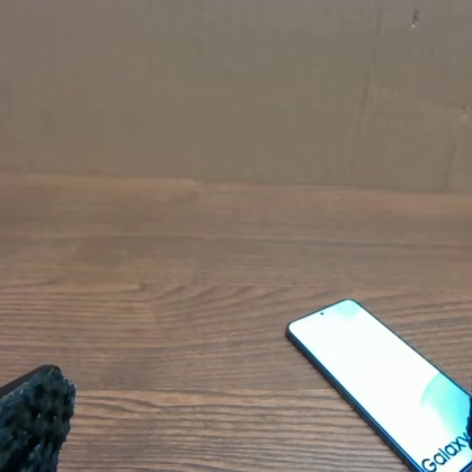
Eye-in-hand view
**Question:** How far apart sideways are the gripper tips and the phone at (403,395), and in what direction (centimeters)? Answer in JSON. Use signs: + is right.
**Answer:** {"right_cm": 9.1}

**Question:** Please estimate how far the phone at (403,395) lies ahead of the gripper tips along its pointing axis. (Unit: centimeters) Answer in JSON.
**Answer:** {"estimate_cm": 14.9}

